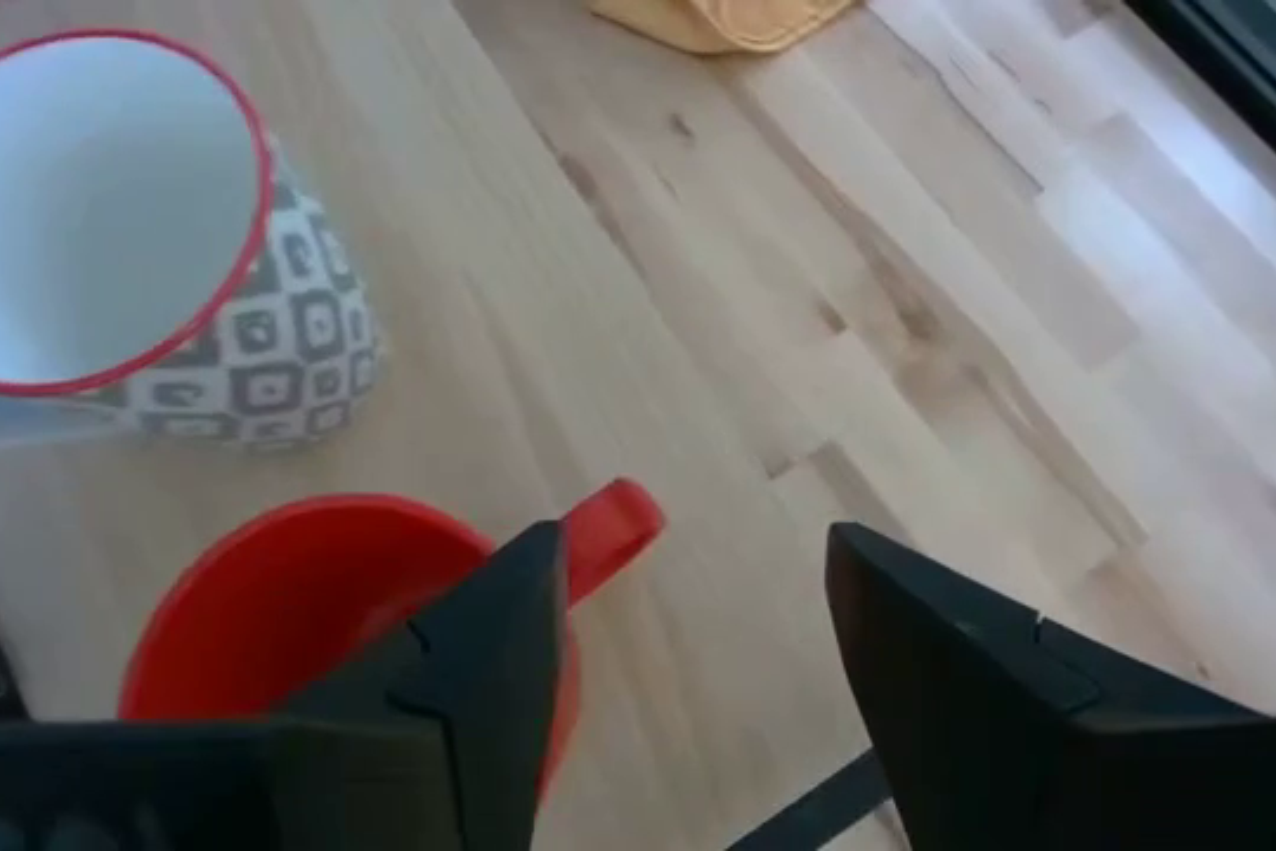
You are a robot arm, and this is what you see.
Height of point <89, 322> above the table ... 0.240 metres.
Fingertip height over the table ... 0.283 metres.
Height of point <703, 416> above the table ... 0.144 metres.
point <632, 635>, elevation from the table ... 0.143 metres.
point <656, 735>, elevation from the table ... 0.142 metres.
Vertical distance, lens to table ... 0.393 metres.
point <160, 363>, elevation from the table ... 0.246 metres.
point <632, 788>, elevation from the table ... 0.141 metres.
